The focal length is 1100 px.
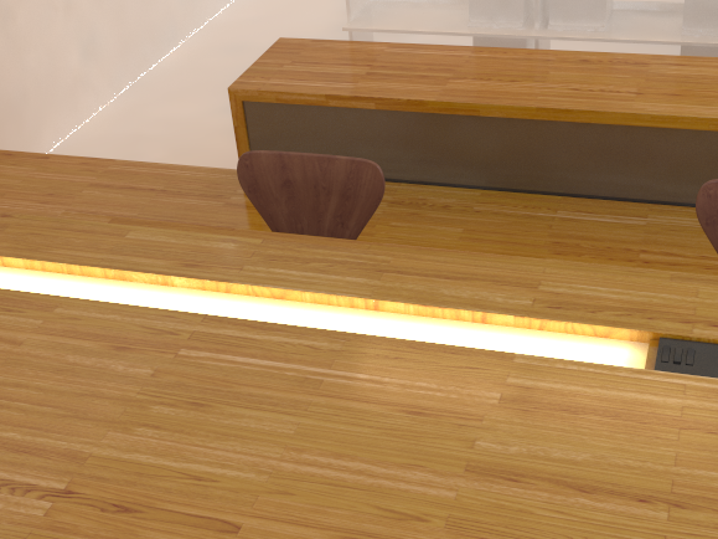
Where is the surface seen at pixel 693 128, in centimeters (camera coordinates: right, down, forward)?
(109, -46, 358)

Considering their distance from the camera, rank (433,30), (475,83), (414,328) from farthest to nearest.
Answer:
(433,30), (475,83), (414,328)

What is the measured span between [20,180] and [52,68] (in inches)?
40.5

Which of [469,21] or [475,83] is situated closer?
[475,83]

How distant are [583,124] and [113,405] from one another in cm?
251

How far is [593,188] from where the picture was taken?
382 cm

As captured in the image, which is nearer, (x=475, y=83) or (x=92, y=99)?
(x=475, y=83)

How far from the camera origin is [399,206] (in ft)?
12.8

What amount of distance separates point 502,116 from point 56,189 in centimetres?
172

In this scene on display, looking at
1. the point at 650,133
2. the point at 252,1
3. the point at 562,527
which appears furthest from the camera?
the point at 252,1

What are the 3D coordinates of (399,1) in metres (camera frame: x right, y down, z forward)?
(0.20, -1.27, 5.25)

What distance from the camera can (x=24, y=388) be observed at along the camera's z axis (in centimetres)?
162

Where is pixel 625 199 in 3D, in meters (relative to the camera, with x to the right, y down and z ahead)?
(0.93, -0.24, 3.80)

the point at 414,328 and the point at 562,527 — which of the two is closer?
the point at 562,527

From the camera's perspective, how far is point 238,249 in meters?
1.91

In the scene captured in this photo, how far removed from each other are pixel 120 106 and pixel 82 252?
3.80 metres

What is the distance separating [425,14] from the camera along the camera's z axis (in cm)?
508

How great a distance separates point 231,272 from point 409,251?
698 mm

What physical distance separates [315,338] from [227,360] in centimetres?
14

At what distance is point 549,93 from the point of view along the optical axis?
3794mm

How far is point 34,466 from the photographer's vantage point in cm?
147

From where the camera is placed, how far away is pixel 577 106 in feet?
12.1

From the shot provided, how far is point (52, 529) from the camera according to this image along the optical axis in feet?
4.47
